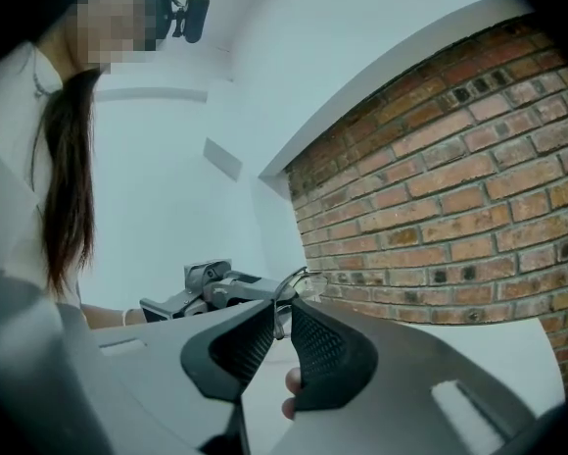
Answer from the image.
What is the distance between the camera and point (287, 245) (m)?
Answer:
0.685 m
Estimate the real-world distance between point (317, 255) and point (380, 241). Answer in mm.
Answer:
283 mm
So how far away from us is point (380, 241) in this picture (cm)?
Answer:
40.1 cm
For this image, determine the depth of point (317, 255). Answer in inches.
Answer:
24.8 in
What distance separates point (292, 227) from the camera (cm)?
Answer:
71.5 cm
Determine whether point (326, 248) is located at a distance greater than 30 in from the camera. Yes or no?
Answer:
no
